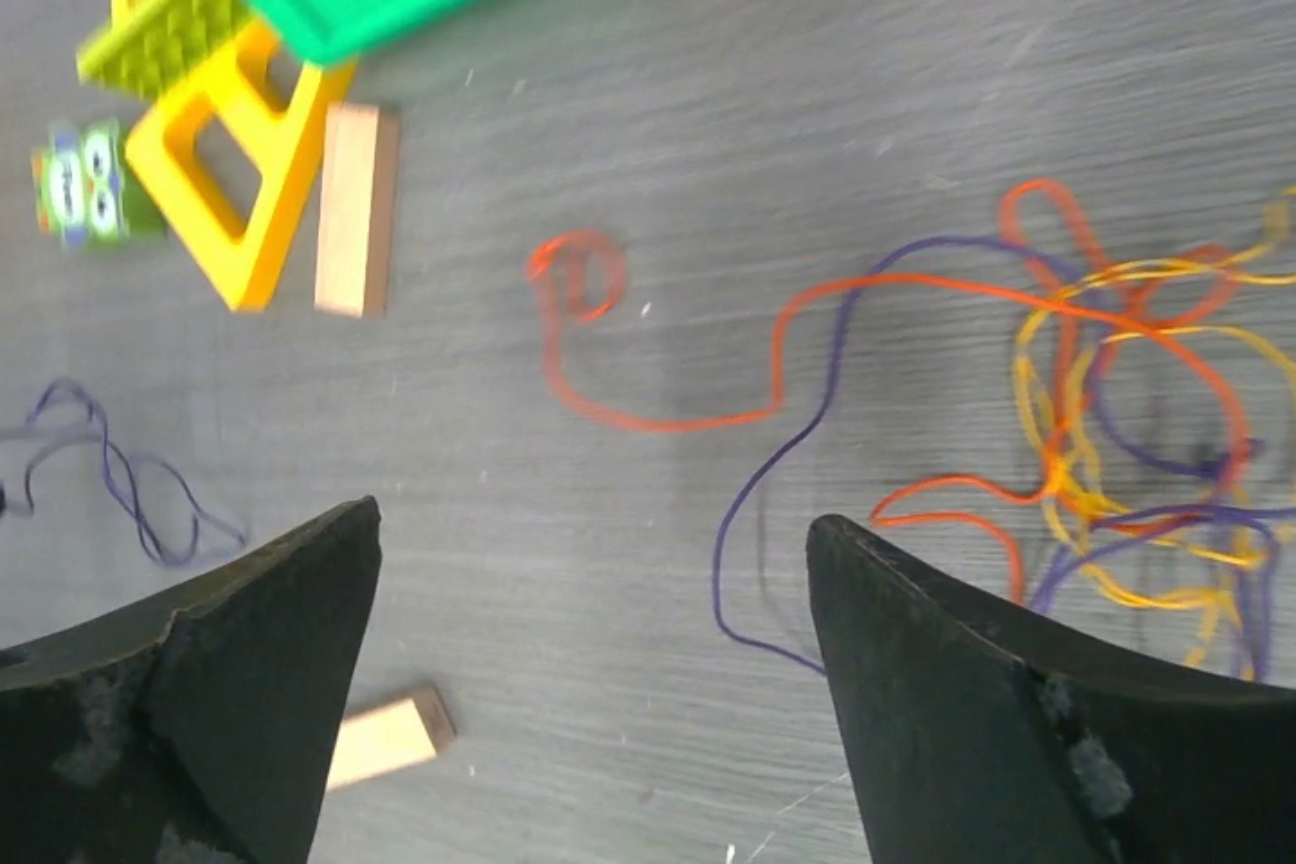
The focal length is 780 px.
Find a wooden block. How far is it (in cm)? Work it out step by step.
Location: (359, 126)
Edge pixels: (349, 313), (364, 105)
Span in the image = sqrt((364 - 349)^2 + (313 - 105)^2) = 209 px
Actual span: about 7.7 cm
Distance from the camera = focal length * actual span / span in the image = 780 * 7.7 / 209 = 28.7 cm
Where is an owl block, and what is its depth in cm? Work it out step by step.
Location: (98, 211)
Edge pixels: (91, 125), (103, 245)
Span in the image = sqrt((103 - 91)^2 + (245 - 125)^2) = 121 px
Actual span: about 5.3 cm
Distance from the camera = focal length * actual span / span in the image = 780 * 5.3 / 121 = 34.2 cm
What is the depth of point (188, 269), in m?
0.36
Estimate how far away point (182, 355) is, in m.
0.37
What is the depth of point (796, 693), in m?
0.26
